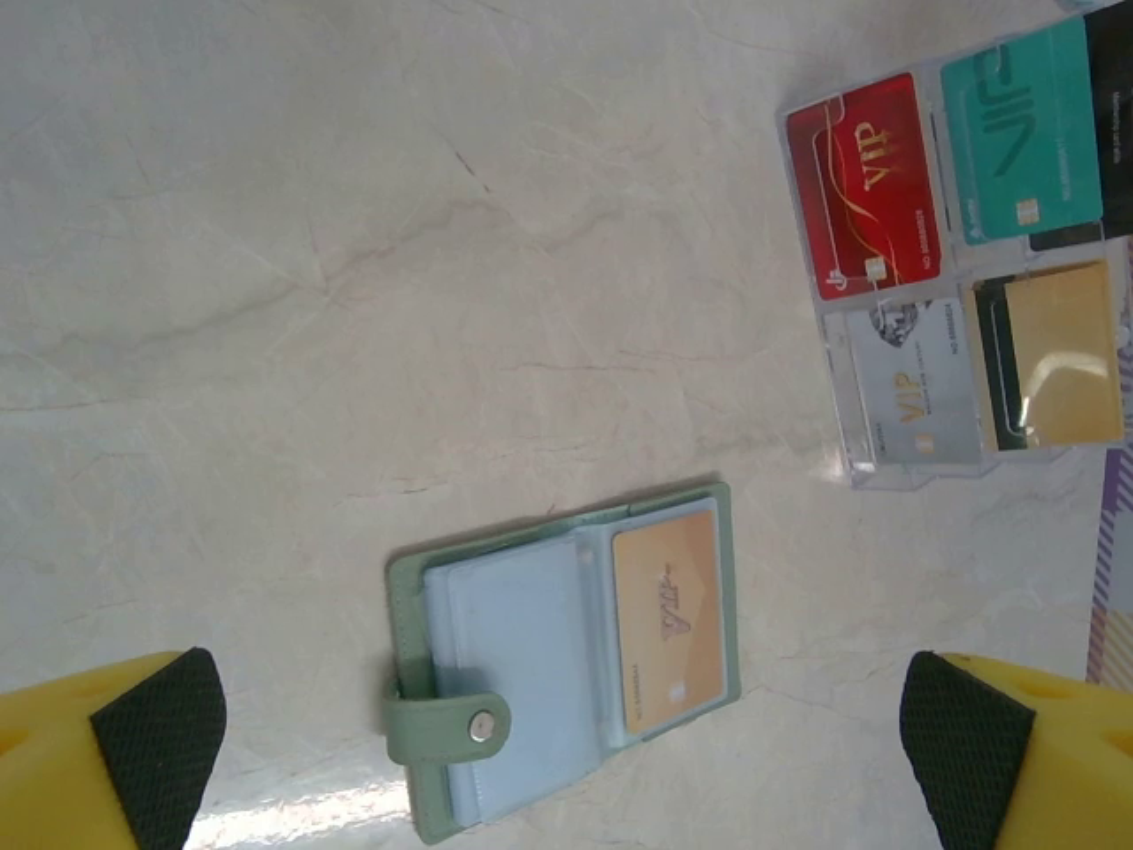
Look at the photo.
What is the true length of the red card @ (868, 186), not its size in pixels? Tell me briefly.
91 mm.

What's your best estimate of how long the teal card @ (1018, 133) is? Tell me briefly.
Roughly 85 mm.

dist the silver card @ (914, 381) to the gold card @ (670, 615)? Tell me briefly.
Estimated: 176 mm.

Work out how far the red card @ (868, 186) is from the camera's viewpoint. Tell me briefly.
Its depth is about 322 mm.

